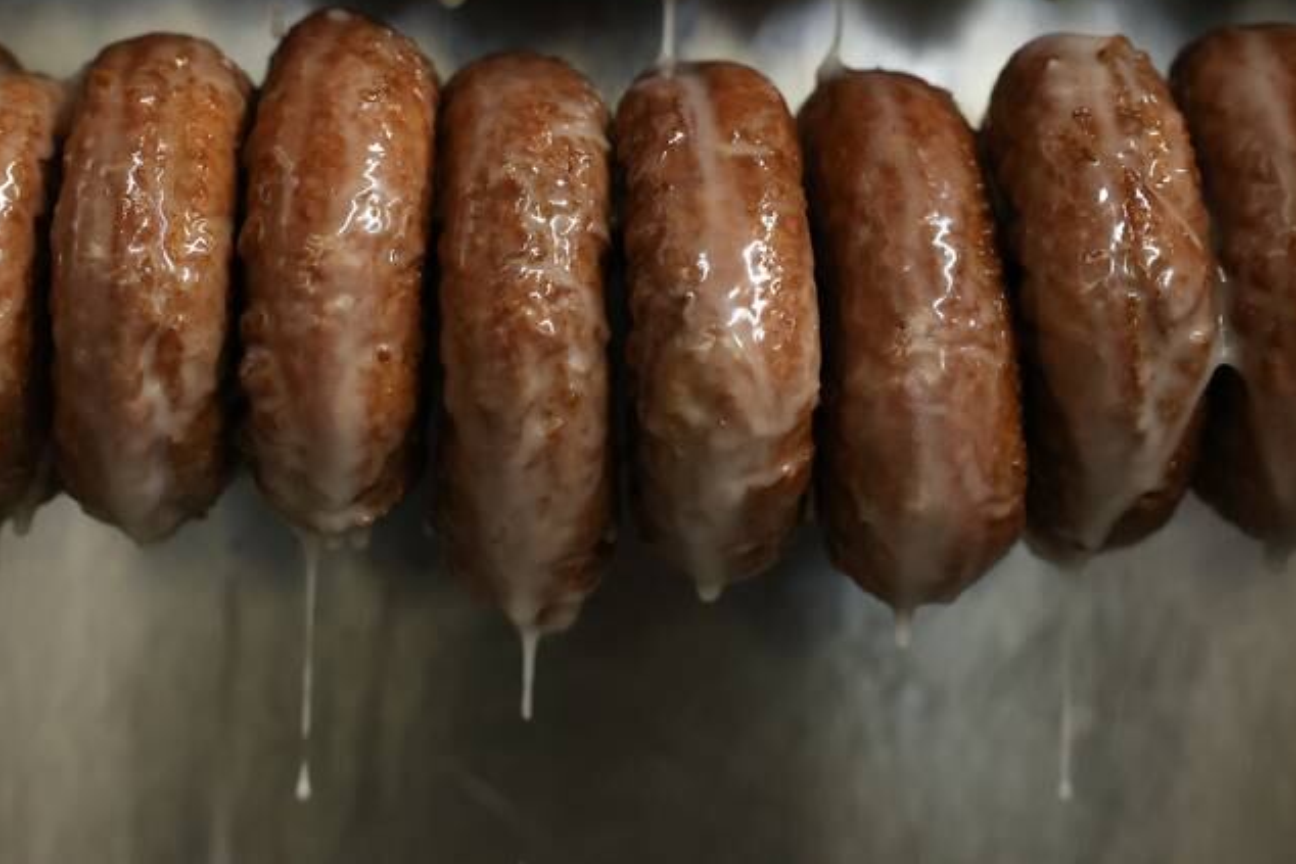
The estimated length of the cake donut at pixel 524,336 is 8.5 cm.
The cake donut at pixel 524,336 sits 34.6 cm from the camera.
